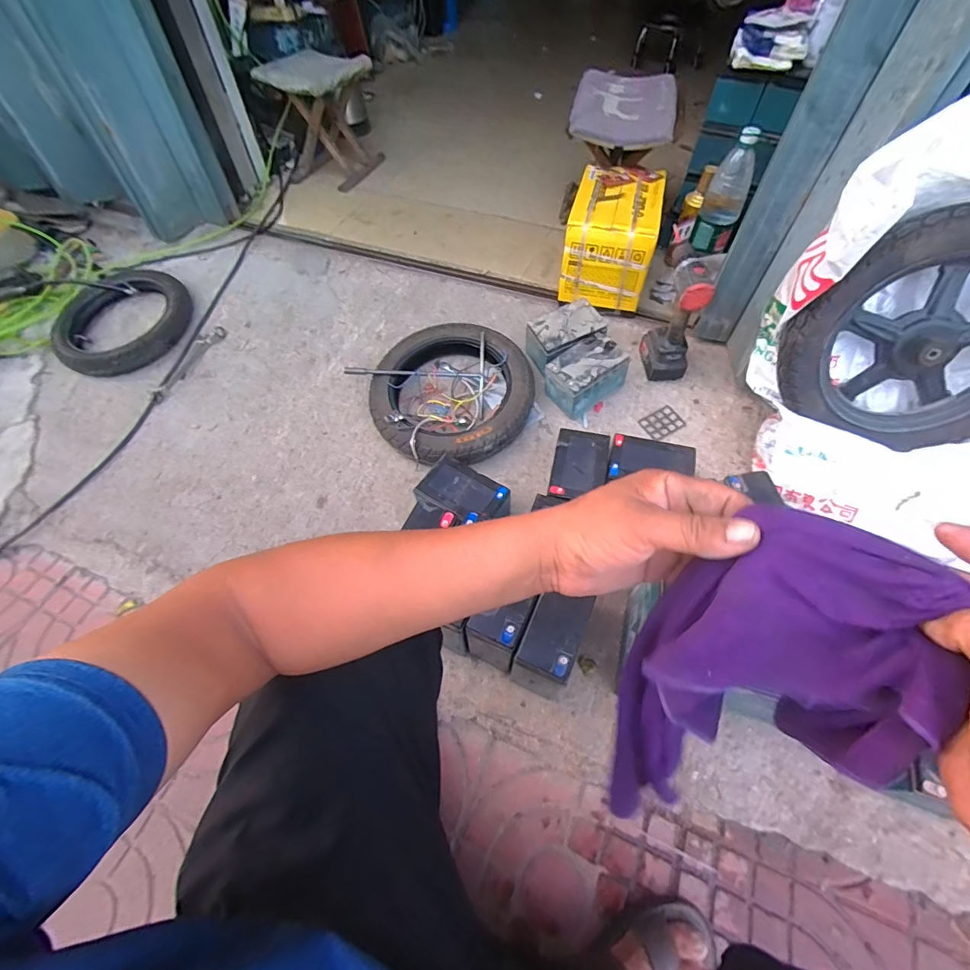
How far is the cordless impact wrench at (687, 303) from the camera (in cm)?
93.8
